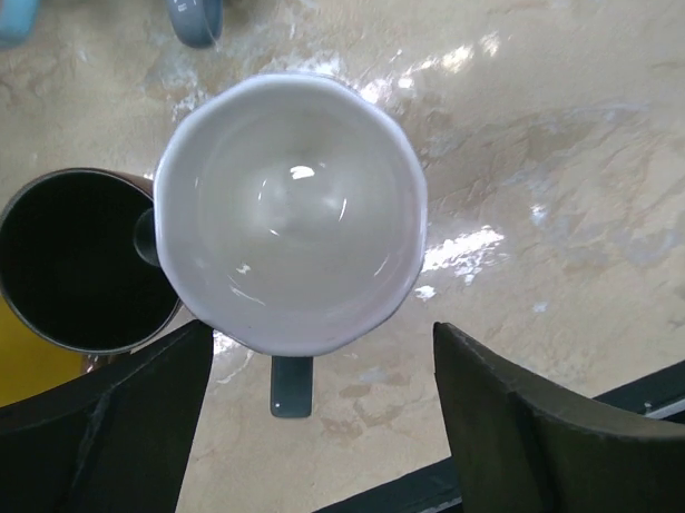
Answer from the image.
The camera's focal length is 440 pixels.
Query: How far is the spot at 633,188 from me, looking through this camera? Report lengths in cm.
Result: I'd say 24.6 cm.
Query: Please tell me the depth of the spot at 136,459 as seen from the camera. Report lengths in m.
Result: About 0.095 m.
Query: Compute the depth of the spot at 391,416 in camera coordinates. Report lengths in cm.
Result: I'd estimate 26.3 cm.
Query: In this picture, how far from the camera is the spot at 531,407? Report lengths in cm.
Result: 7.7 cm from the camera.
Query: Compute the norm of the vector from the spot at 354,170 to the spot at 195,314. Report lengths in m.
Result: 0.066 m or so.
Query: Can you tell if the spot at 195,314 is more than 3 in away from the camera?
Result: Yes.
